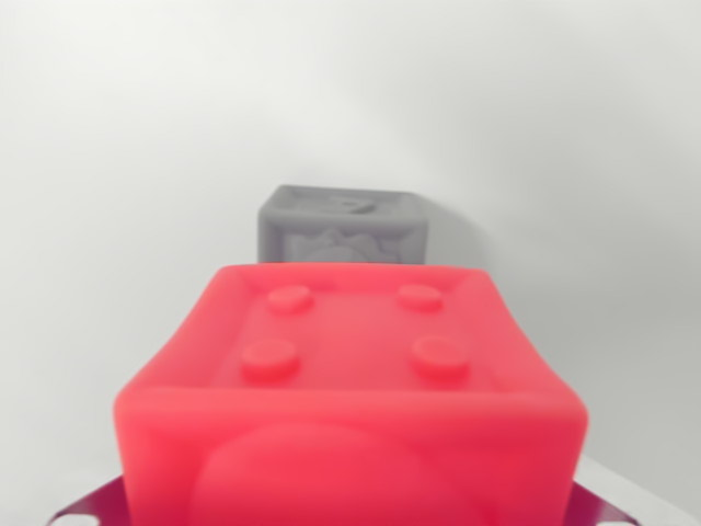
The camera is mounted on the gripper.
<question>I'm trying to figure out if the spot at column 183, row 174 or the spot at column 272, row 256 is closer to the camera. Which?</question>
<answer>The spot at column 272, row 256</answer>
<question>Find the distance between the spot at column 48, row 29 and the camera. I need it in inches.</question>
<answer>8.2 inches</answer>
<question>Give the depth of the spot at column 277, row 431 relative to the camera. I need it in inches.</question>
<answer>2.6 inches</answer>
<question>depth of the spot at column 606, row 52
I need it in inches.</question>
<answer>8.2 inches</answer>
<question>Distance of the spot at column 291, row 126 from the lens? I need it in inches.</question>
<answer>8.5 inches</answer>
<question>So is the spot at column 547, row 186 further from the camera than 20 inches, would you say? Write 1 for yes and 0 for no.</question>
<answer>0</answer>
